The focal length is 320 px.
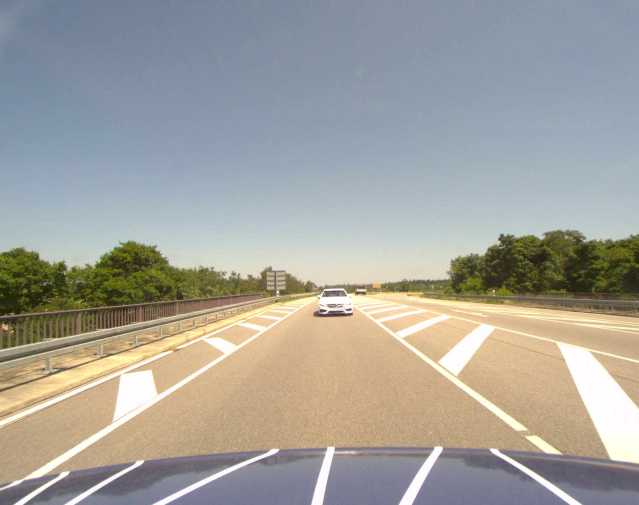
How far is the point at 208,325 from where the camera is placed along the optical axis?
547 inches

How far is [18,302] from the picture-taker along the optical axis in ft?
120

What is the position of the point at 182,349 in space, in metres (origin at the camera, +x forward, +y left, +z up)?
(9.21, 3.99, -2.84)

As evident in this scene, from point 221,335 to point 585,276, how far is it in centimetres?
3348

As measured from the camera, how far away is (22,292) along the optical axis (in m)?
39.8

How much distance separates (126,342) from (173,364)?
4.37ft

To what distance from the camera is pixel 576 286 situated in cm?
2941

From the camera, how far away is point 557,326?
11867 mm

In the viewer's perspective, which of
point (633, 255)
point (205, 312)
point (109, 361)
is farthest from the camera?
point (633, 255)

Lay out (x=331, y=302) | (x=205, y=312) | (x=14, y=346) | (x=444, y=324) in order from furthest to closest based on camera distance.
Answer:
(x=331, y=302) → (x=205, y=312) → (x=444, y=324) → (x=14, y=346)

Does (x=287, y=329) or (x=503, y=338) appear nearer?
(x=503, y=338)

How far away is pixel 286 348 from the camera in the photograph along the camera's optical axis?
28.3 ft

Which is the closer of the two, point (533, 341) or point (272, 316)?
point (533, 341)

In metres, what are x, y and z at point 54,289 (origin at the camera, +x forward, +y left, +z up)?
(38.80, 31.40, -4.57)

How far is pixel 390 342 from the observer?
8.96 metres

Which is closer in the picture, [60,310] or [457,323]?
[457,323]

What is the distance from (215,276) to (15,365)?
112 ft

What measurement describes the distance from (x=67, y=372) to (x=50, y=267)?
41987 millimetres

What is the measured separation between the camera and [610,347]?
24.9 ft

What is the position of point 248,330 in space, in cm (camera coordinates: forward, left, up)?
(1283, 290, -319)

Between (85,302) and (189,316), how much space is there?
4240 cm

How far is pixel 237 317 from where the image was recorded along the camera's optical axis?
1741 centimetres

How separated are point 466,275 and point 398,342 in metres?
51.1
